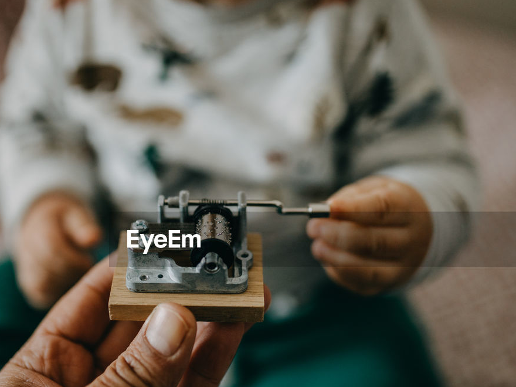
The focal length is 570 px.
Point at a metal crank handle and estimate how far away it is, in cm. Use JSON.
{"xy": [261, 203], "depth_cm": 20.8}
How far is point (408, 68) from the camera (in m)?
0.30
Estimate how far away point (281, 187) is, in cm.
31.0
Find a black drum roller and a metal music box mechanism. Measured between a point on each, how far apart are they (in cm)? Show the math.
Black drum roller: pixel (213, 233), depth ≈ 18.7 cm
Metal music box mechanism: pixel (203, 255), depth ≈ 18.6 cm
Difference across the image ≈ 0.8 cm
Depth difference = 18.7 − 18.6 = 0.1 cm
Total distance = √(difference across the image² + depth difference²) = √(0.8² + 0.1²) = 0.8 cm
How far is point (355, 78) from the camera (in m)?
0.30
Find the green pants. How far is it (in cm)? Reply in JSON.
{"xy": [283, 381], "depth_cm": 30.6}
